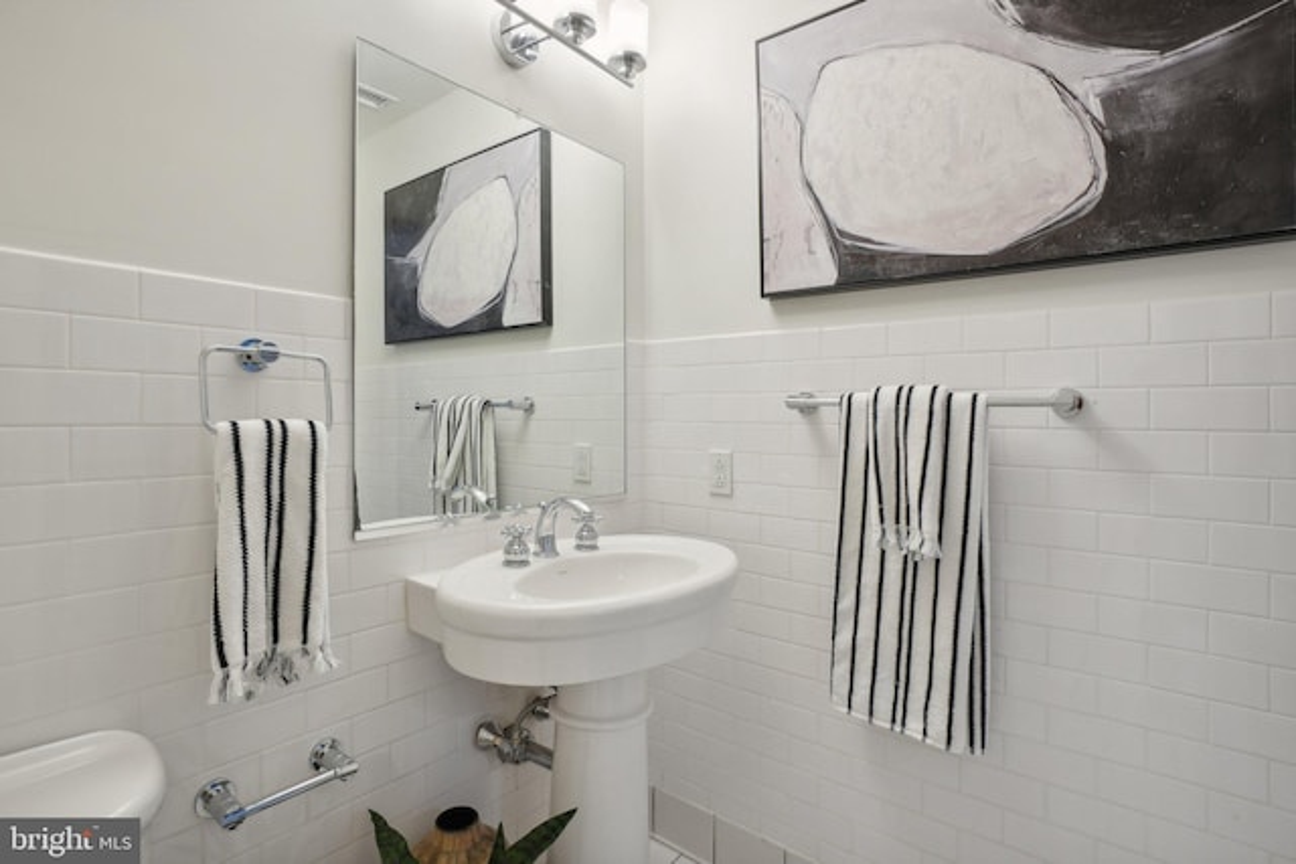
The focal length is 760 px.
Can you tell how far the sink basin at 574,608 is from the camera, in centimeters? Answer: Approximately 116.7 cm.
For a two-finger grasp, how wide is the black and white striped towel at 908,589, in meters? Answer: Just about 0.262 m.
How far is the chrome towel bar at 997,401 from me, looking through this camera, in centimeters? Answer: About 131.3 cm from the camera.
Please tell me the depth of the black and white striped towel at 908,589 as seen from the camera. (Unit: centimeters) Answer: That's 138.1 cm.
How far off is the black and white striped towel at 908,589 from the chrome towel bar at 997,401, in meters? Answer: I'd say 0.370 m.
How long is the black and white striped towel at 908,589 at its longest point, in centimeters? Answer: Estimated 62.6 cm.
